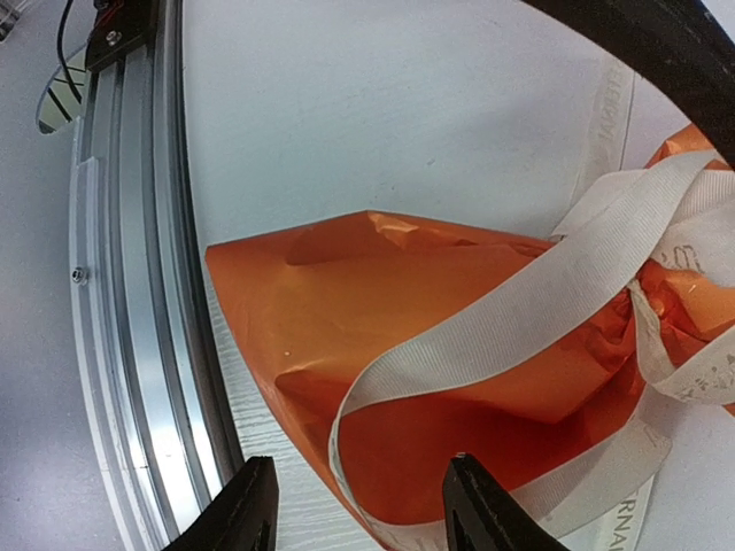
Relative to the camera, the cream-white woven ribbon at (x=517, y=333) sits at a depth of 4.2in.
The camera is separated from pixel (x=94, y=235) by 8.4in.
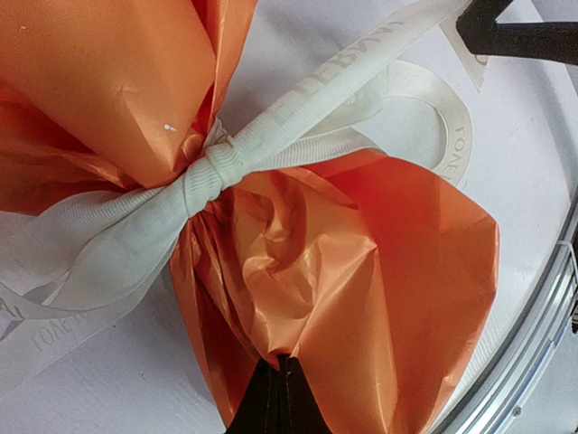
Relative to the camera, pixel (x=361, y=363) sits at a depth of 3.5in.
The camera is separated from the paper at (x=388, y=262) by 4.2in.
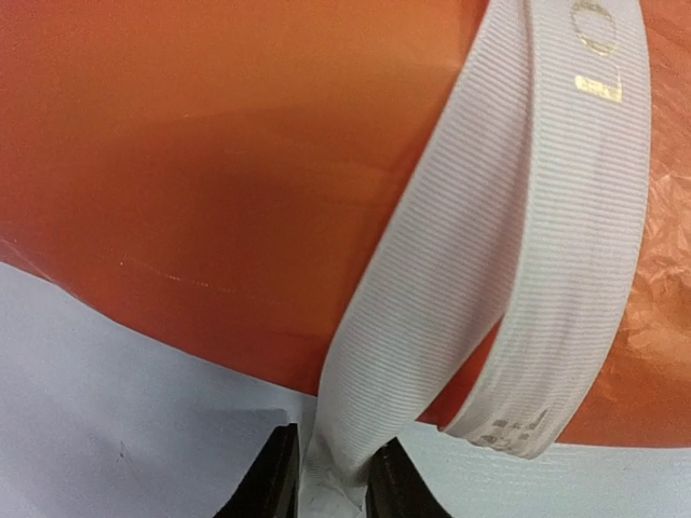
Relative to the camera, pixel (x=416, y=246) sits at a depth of 2.2in.
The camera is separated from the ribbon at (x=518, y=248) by 2.0in.
